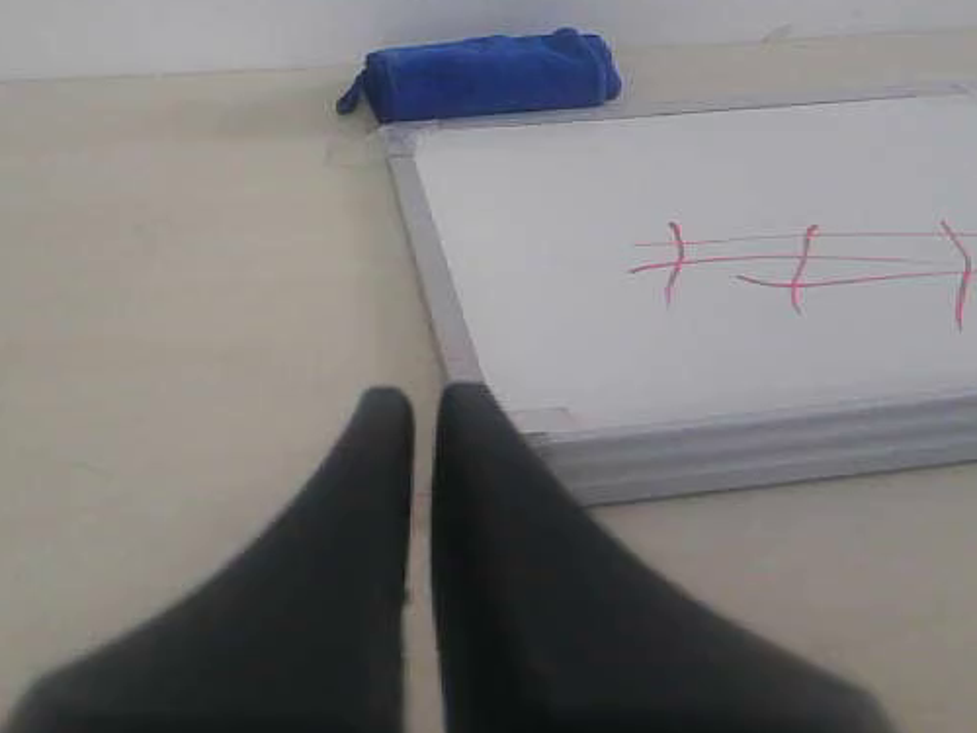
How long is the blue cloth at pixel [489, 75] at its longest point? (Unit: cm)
17.2 centimetres
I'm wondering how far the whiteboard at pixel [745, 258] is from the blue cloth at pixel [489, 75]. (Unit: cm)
20.1 centimetres
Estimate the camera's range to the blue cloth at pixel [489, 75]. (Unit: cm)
59.1 centimetres
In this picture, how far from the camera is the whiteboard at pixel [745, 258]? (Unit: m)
0.472 metres
